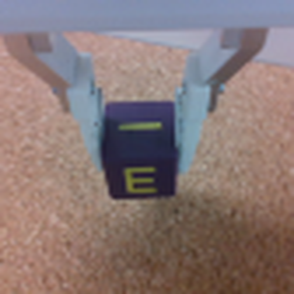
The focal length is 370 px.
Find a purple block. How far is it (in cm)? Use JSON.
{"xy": [141, 152], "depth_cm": 17.3}
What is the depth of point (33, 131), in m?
0.284
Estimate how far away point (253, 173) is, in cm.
25.2
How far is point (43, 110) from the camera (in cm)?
29.8
